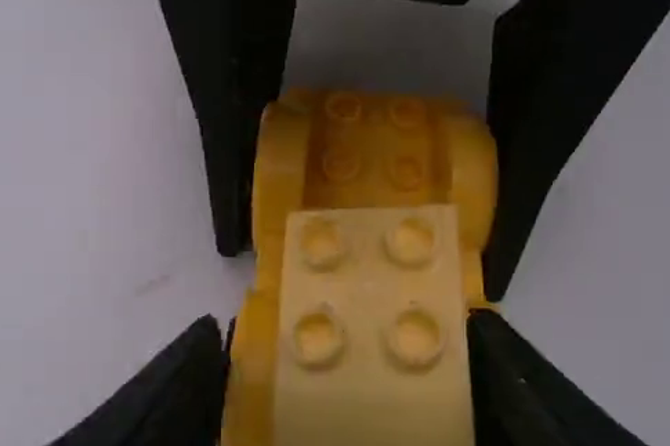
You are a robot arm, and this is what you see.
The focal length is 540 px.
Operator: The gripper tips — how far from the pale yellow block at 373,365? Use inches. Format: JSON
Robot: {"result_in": 0.6}
